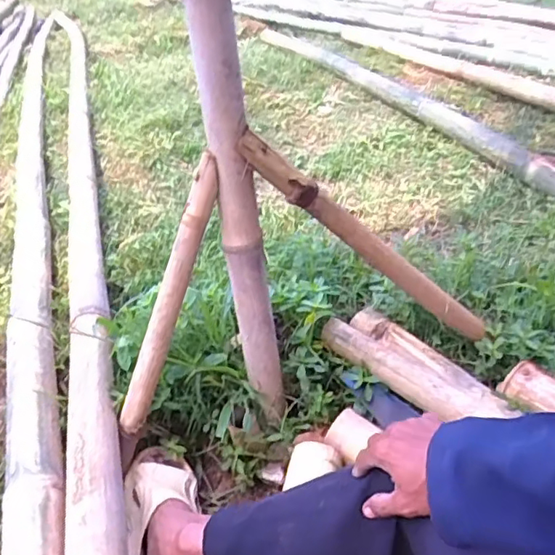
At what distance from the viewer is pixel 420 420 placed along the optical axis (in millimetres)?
567

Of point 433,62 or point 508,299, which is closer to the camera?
point 508,299

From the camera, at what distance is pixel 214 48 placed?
25.67 inches

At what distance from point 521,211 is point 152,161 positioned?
1.090 m

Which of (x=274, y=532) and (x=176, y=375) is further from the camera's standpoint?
(x=176, y=375)

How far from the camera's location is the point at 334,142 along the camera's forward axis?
1.793m

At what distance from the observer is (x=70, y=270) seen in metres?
1.219

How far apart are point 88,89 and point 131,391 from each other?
6.514 ft

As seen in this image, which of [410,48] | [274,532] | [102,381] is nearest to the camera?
[274,532]

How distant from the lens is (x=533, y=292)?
39.37 inches

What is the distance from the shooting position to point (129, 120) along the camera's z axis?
2.106 meters

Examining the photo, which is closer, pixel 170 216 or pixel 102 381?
pixel 102 381

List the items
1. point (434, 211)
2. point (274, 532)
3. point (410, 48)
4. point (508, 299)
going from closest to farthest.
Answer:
point (274, 532), point (508, 299), point (434, 211), point (410, 48)

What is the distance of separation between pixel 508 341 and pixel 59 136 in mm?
1696

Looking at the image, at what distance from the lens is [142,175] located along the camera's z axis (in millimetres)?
1702

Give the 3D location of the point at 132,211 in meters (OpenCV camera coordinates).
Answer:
(-0.389, -0.177, 1.500)

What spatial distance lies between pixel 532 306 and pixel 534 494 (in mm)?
605

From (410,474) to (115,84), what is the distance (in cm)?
232.9

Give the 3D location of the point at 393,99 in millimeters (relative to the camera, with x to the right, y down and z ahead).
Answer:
(403, -618, 1944)

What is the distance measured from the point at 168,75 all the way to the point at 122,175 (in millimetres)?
977

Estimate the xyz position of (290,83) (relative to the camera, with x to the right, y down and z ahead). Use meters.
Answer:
(0.052, -0.792, 2.276)

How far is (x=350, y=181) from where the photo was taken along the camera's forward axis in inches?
61.49

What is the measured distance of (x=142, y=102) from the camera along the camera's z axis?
2259mm
